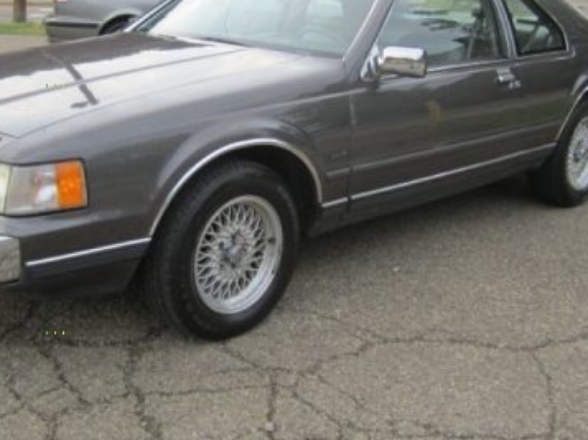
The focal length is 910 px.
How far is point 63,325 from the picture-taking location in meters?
3.89

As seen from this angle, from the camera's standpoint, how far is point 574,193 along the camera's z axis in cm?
590

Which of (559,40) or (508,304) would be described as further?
(559,40)

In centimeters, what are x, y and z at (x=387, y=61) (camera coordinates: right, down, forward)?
(43, -72, 415)

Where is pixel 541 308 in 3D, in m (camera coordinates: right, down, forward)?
(1.14, 0.41, 4.32)

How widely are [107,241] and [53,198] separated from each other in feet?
0.85

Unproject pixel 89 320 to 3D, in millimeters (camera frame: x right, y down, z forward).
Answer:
(-886, 435, 3942)

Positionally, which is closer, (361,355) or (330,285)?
(361,355)

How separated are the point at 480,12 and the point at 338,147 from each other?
61.6 inches

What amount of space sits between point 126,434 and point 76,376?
0.46 meters

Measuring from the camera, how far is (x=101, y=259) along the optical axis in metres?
3.31

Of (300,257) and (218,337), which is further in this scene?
(300,257)

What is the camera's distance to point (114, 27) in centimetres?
1036

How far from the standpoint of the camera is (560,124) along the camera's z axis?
18.4 ft

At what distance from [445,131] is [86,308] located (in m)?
2.02

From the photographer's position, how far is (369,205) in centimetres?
441

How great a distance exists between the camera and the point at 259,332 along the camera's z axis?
156 inches

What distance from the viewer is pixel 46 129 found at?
3.25m

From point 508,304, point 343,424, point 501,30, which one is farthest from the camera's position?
point 501,30

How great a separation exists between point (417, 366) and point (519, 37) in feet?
8.08

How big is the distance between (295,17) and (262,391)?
204 centimetres

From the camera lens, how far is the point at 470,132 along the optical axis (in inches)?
192

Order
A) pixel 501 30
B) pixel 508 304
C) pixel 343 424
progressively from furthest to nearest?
pixel 501 30, pixel 508 304, pixel 343 424
